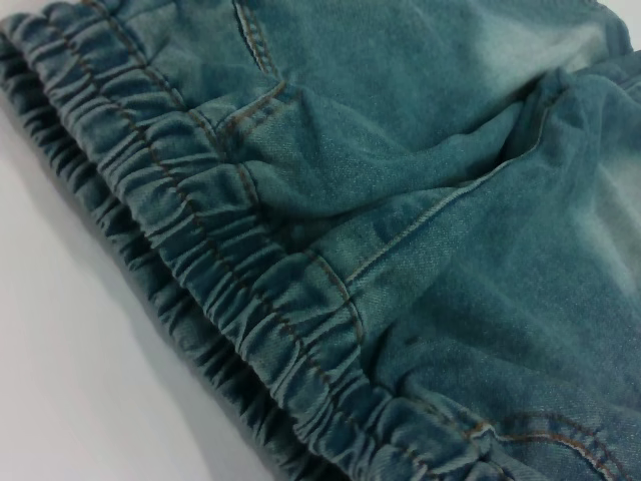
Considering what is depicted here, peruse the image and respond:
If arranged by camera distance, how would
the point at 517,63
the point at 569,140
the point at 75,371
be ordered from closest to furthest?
the point at 75,371, the point at 569,140, the point at 517,63

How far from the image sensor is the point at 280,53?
0.291 meters

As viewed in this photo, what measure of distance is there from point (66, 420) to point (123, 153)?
90 mm

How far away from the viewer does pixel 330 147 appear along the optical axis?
248mm

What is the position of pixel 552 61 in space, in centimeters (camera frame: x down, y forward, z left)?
(-11.5, 39.0, -15.1)

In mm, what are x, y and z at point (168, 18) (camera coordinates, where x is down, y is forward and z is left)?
(-93, 255, 60)

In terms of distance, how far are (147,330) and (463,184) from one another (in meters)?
0.154

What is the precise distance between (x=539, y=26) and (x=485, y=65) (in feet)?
0.345

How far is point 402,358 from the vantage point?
0.784ft

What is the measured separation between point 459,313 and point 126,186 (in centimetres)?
14.4

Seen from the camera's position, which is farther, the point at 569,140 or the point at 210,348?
the point at 569,140

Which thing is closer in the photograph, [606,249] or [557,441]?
[557,441]

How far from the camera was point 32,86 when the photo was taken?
0.217m

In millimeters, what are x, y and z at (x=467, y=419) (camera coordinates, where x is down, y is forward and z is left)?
(64, 224, -56)

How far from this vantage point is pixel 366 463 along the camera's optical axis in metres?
0.204

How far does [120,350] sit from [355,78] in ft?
0.606

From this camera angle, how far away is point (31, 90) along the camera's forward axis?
0.710ft

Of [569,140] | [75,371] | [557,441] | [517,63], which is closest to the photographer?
[75,371]

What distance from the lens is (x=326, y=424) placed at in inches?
8.12

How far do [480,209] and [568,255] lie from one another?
81mm

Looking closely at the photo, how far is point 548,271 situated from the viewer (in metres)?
0.307

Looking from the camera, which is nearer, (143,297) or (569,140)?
(143,297)

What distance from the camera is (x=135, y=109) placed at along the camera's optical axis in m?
0.222
